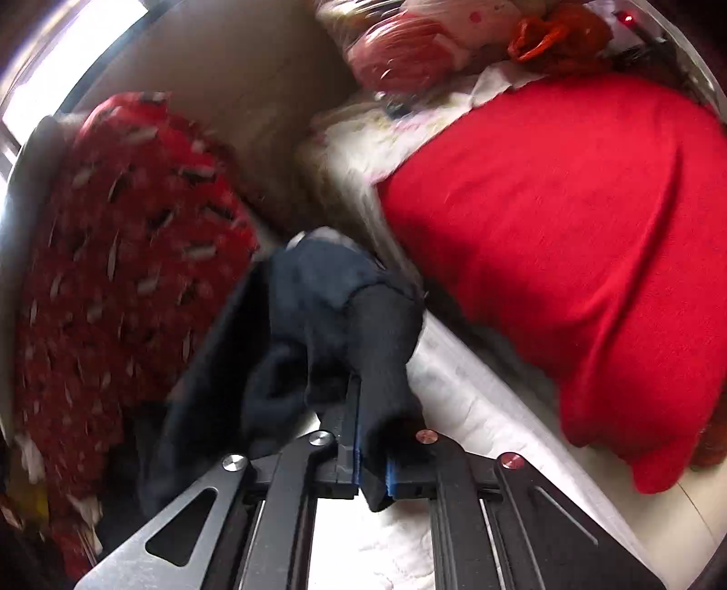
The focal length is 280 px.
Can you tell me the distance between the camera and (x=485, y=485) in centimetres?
6.2

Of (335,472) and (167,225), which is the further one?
(167,225)

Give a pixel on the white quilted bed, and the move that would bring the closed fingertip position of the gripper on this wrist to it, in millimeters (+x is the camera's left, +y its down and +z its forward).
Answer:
(459,409), offset (-54, 22, 22)

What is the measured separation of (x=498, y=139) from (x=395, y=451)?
0.946 ft

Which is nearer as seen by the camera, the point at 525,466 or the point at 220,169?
the point at 525,466

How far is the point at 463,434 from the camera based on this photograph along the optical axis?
141mm

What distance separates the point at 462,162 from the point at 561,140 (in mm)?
108

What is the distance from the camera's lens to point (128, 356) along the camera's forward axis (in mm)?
288

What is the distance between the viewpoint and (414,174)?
0.867ft

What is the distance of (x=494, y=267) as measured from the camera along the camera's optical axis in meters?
0.18

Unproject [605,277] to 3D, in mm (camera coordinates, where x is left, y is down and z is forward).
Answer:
(-144, -20, 121)

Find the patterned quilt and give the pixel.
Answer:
(127, 254)

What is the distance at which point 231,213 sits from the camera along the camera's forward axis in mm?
326

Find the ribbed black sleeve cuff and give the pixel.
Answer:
(386,345)

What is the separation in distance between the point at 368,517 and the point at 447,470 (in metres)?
0.10

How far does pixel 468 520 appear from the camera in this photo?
47 millimetres

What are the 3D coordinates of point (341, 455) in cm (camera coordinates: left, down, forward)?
(0.7, 4.2, 7.3)

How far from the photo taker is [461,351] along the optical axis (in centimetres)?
17.2

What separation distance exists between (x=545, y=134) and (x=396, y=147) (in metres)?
0.18

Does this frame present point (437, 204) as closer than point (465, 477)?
No
